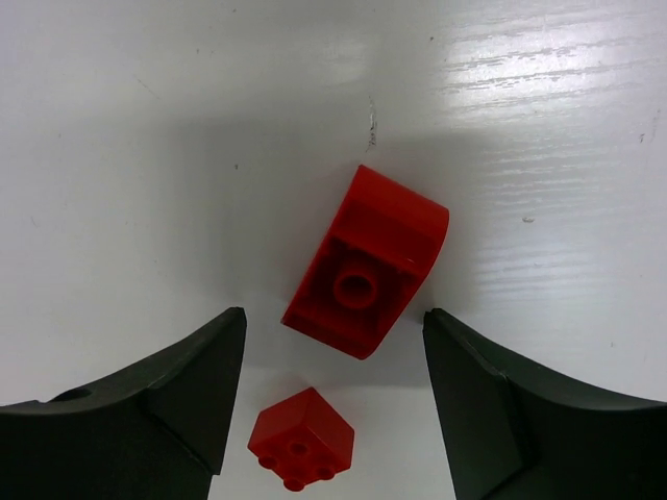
At what distance from the camera does the small red lego at (301, 438) appear? Tell me briefly. 16.0 cm, roughly.
How far away does the large curved red lego at (367, 266) sit from the point where this was shot? Answer in a sentence. The depth is 12.5 cm.
I'd like the distance from the camera to pixel (186, 185). Tell me briefly. About 13.9 cm from the camera.
What's the distance to pixel (242, 341) from the camera position? Tell me briefly. Around 14.3 cm.
